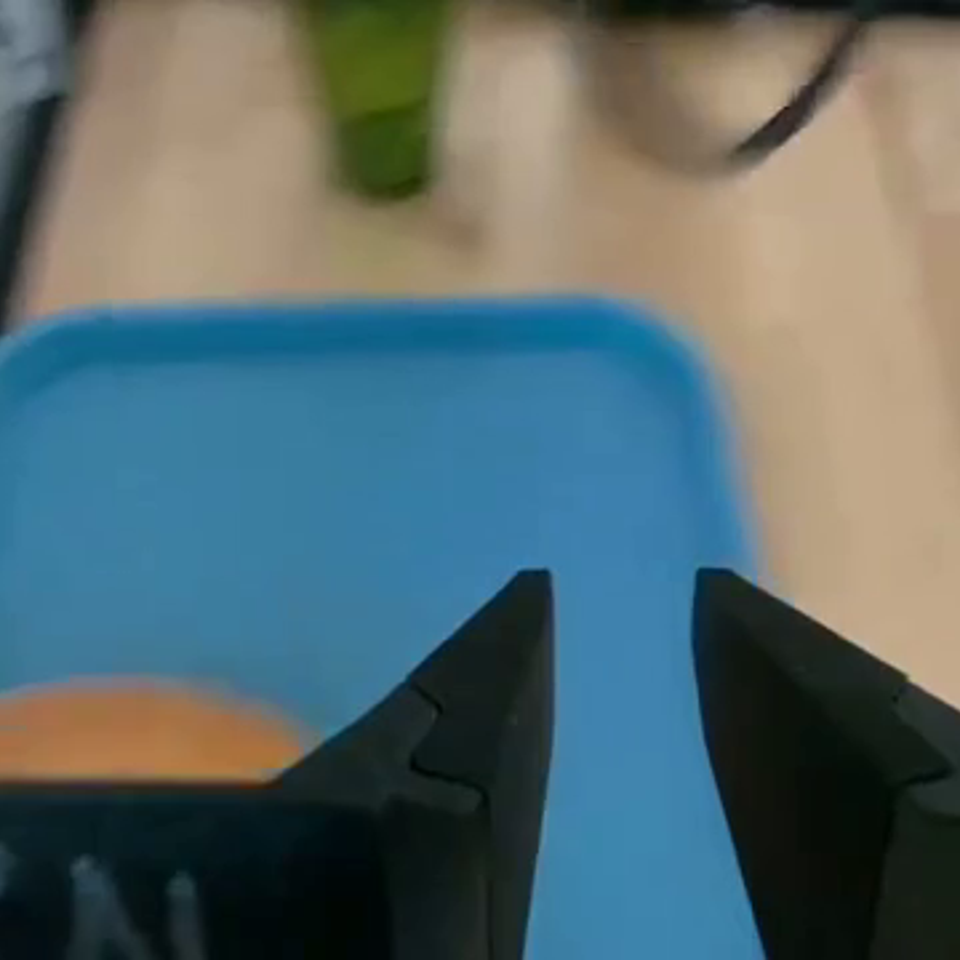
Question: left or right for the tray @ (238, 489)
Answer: Left.

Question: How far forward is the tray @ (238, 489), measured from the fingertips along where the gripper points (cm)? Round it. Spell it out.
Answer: Twenty-eight centimetres.

